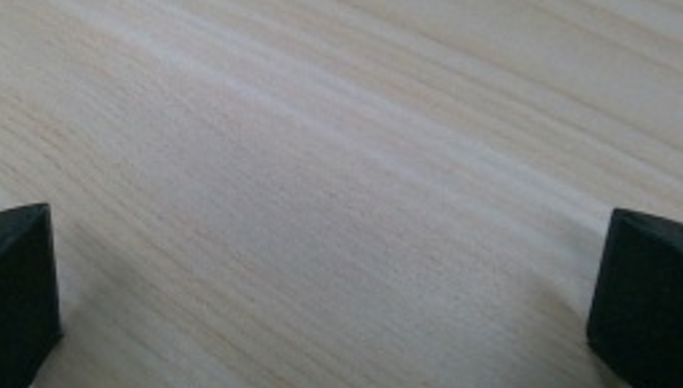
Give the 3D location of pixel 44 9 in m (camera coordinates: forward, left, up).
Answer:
(0.125, 0.068, 0.042)

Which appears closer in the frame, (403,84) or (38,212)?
(38,212)

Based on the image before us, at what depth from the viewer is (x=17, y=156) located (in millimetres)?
108

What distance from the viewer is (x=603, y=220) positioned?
11.6 cm

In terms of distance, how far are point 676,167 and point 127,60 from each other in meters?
0.114

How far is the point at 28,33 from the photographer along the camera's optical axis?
12.1cm

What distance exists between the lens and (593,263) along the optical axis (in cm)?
11.2

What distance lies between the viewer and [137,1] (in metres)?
0.128

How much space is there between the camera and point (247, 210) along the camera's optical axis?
109 millimetres

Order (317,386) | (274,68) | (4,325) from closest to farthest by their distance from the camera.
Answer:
(4,325), (317,386), (274,68)

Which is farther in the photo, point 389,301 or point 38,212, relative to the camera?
point 389,301

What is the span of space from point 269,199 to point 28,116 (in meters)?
0.053

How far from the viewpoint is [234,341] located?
9.8 cm

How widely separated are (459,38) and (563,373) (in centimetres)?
7.2

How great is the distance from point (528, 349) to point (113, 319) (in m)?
0.071

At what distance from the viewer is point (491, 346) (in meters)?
0.102

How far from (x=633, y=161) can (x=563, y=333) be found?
1.57 inches

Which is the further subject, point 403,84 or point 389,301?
point 403,84

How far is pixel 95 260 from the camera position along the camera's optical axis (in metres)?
0.101

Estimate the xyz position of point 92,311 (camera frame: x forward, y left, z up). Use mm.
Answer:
(97, 43, -21)

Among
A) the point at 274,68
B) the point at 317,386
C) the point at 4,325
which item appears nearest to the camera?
the point at 4,325

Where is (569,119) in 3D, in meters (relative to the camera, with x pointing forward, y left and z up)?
(0.126, -0.046, 0.015)

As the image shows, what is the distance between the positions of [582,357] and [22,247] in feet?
0.295
